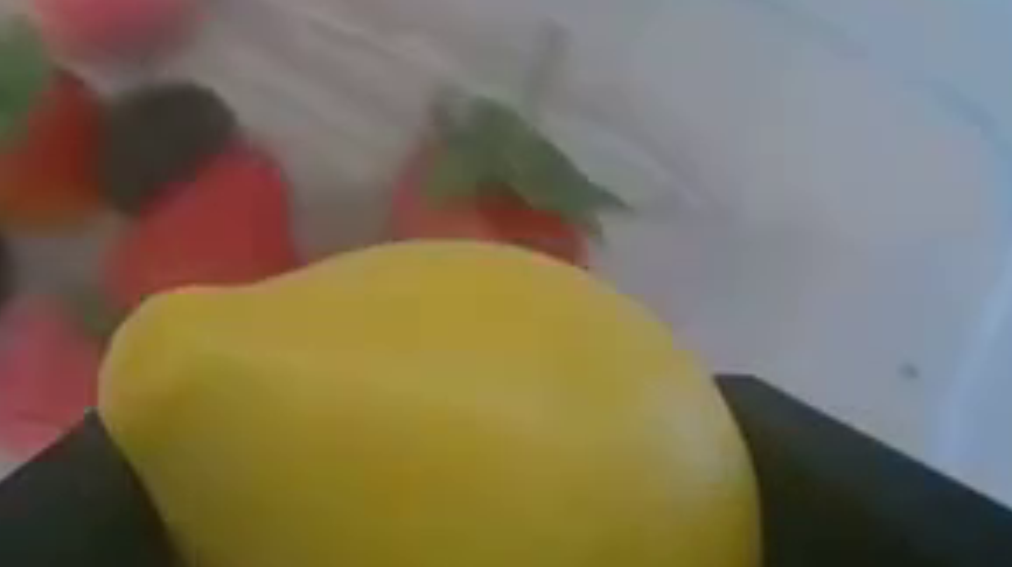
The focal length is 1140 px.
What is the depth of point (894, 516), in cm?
7.4
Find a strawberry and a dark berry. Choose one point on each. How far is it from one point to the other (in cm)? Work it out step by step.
Strawberry: at (211, 236), depth ~ 17.1 cm
Dark berry: at (173, 127), depth ~ 17.5 cm
Offset in the image plane ~ 1.8 cm
Depth offset = 17.5 - 17.1 = 0.4 cm
Straight-line distance = sqrt(offset in the image plane**2 + depth offset**2) = sqrt(1.8**2 + 0.4**2) = 1.8 cm
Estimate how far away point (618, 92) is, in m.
0.196
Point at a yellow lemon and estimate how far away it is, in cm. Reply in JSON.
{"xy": [428, 439], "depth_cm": 7.9}
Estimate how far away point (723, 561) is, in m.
0.084
